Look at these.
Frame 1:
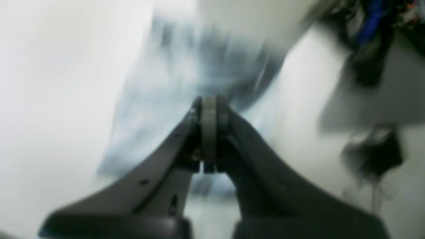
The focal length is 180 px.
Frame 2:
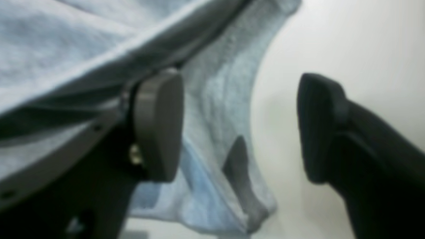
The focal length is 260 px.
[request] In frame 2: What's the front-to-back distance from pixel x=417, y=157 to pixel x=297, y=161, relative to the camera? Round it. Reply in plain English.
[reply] That's about 11 centimeters.
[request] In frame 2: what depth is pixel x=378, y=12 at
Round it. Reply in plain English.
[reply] Somewhere near 15 centimeters.
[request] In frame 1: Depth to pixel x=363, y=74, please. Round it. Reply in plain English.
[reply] Around 29 centimeters.
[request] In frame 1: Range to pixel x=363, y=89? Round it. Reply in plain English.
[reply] It's 29 centimeters away.
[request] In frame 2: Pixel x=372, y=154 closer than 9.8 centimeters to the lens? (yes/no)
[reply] Yes.
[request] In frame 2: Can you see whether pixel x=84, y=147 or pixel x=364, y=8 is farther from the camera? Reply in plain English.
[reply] Probably pixel x=364, y=8.
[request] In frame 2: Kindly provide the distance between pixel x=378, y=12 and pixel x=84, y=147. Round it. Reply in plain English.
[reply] About 18 centimeters.
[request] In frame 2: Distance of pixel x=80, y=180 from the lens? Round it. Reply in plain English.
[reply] Around 7 centimeters.
